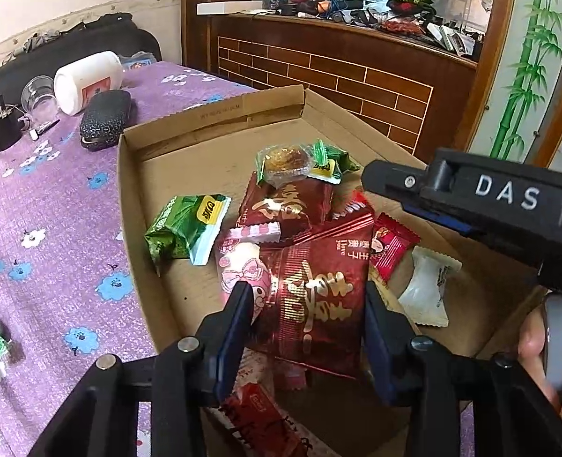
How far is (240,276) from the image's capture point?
0.489ft

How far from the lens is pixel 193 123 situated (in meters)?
0.264

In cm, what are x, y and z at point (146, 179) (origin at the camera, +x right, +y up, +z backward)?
(-12.2, 4.3, -23.9)

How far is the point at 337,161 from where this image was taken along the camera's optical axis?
0.198 metres

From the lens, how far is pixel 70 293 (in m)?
0.156

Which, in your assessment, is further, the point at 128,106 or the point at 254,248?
the point at 128,106

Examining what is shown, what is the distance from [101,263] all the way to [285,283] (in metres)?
0.146

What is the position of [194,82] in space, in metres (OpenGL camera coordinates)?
(-0.148, 0.238, -0.419)

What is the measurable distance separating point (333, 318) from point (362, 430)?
0.068m

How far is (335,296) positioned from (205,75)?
0.481 metres

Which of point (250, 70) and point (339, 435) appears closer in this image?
point (339, 435)

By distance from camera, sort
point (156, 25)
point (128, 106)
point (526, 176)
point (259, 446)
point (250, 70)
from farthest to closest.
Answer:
point (156, 25), point (250, 70), point (128, 106), point (259, 446), point (526, 176)

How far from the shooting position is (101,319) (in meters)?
0.148

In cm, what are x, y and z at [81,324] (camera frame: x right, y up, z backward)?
(-12.7, -6.1, -14.2)

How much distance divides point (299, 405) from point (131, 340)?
0.325 feet

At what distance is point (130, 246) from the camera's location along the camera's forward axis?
0.147m

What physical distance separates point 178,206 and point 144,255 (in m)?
0.037

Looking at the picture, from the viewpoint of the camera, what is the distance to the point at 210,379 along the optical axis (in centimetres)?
6.8

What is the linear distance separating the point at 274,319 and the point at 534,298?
16.8 cm

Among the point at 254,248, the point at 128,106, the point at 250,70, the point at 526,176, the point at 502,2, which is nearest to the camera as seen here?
the point at 526,176

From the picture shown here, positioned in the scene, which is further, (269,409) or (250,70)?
(250,70)

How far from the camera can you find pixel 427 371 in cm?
6.1

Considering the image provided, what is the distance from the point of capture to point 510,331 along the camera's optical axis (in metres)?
0.122
